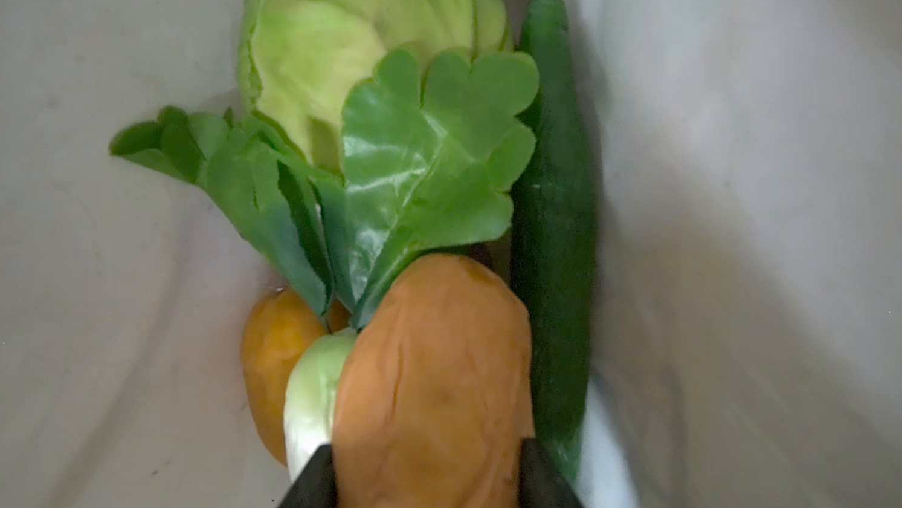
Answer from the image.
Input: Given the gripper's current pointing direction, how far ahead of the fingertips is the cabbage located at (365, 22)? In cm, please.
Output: Close to 5.4 cm.
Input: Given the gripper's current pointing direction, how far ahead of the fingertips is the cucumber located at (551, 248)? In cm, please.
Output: Close to 4.3 cm.
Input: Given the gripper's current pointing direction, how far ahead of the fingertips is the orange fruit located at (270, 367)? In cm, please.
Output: Close to 5.0 cm.
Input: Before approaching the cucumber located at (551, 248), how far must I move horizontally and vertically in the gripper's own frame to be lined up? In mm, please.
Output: In the tool frame, pointing the fingers straight at the cucumber located at (551, 248) calls for a shift of 37 mm to the right and 29 mm up.
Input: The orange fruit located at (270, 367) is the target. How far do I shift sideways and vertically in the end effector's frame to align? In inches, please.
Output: It's 2.2 in to the left and 0.8 in down.
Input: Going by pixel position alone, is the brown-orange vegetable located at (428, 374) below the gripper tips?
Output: No.
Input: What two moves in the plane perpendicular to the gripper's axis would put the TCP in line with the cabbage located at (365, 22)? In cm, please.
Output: To line the gripper up with the cabbage located at (365, 22) in its own frame, it should move 1.5 cm to the left and 8.5 cm up.
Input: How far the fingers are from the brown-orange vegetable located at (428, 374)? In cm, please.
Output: Around 2.8 cm, I'd say.
